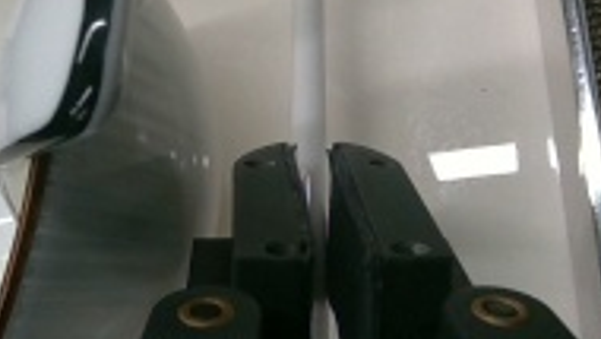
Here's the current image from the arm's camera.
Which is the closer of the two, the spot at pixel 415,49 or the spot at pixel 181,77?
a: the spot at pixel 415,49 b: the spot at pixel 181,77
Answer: b
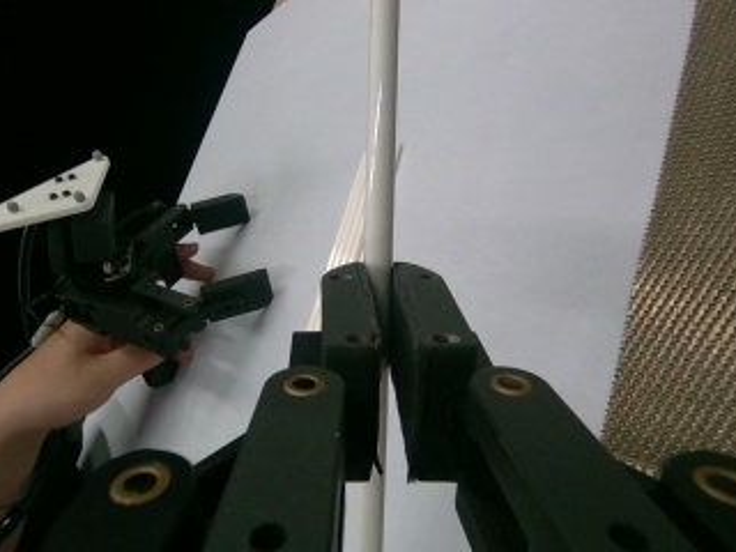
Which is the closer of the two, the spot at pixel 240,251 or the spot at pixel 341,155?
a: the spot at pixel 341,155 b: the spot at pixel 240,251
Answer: a
